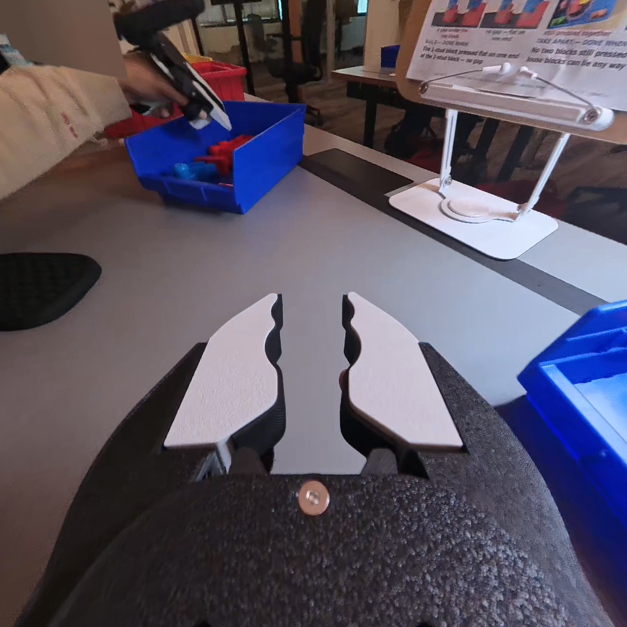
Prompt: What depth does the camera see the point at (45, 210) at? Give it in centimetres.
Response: 49.5cm

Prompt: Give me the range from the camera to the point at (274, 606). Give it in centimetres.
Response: 3.8cm

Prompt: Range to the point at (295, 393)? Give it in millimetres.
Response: 243mm

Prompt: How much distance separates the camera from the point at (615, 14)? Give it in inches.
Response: 9.1in

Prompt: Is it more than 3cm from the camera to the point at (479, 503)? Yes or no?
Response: Yes

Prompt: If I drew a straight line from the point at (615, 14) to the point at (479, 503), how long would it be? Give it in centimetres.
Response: 42.0cm

